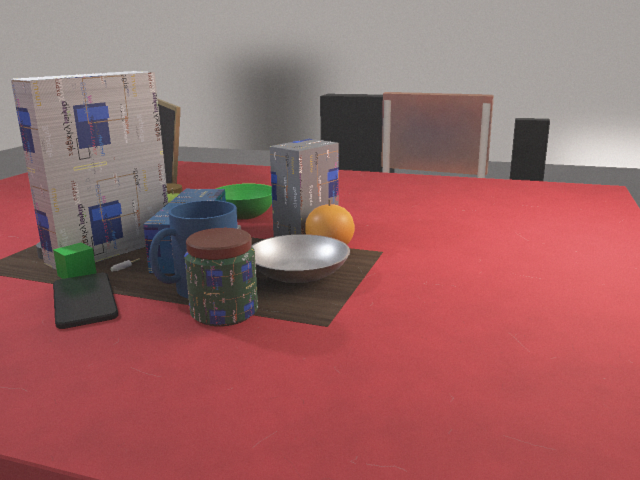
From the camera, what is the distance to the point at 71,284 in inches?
31.71

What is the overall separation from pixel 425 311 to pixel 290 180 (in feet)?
1.07

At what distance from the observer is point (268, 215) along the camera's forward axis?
44.48 inches

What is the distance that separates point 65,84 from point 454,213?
703 mm

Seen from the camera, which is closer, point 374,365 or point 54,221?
point 374,365

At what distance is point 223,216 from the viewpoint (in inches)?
29.43

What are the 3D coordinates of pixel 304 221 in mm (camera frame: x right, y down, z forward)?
(-25, -30, 948)

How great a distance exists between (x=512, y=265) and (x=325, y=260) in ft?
0.91

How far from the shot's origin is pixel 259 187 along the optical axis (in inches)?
45.94

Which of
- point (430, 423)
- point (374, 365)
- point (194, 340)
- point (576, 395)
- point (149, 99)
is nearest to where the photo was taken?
point (430, 423)

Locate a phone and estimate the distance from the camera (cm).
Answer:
[83,300], 75.6 cm

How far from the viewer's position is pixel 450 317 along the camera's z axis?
714 millimetres

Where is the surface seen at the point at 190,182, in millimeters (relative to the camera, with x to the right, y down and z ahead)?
(-307, -136, 1395)

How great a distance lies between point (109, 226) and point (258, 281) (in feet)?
0.87

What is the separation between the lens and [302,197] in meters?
0.93

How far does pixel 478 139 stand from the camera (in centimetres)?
220.7

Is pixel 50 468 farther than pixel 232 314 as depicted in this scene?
No

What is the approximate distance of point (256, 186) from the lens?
1.17 metres

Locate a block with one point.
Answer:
(74, 260)
